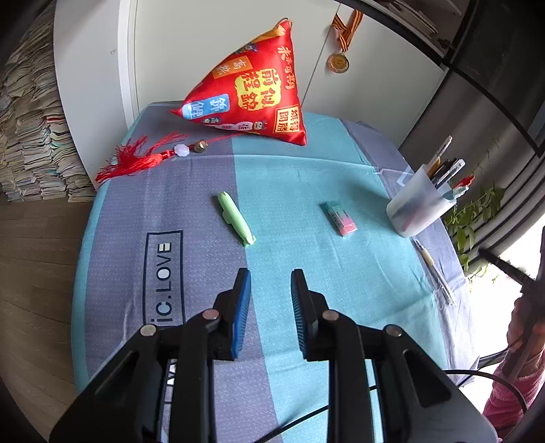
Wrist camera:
Nearer to camera: the eraser at pixel (338, 213), or the table at pixel (340, 279)? Return JSON.

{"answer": "table"}

How far off is the red pouch at pixel (252, 91) from whoever took this picture (centimetres)? Return JSON.

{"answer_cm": 22.2}

how much farther is the point at (304, 46) compared to the point at (149, 204)
I need it in centimetres. Return JSON.

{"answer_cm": 21.8}

